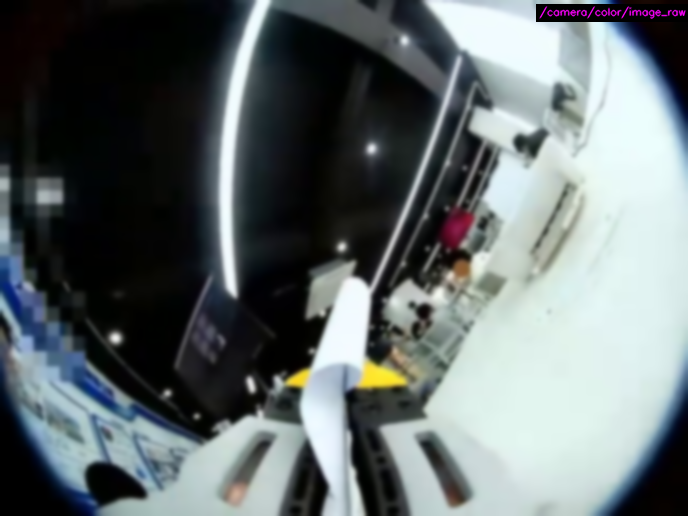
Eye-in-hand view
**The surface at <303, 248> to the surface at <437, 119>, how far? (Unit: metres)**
Roughly 3.18 m in a straight line.

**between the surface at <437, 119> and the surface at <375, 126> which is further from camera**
Looks like the surface at <437, 119>.

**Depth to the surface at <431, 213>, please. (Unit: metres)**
5.20 m from the camera.

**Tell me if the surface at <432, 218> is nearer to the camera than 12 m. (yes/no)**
yes

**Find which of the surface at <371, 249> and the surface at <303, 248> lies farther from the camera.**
The surface at <371, 249> lies farther out.

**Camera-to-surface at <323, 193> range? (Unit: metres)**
About 2.79 m from the camera.

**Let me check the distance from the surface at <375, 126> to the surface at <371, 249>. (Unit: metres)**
About 2.22 m, straight-line.

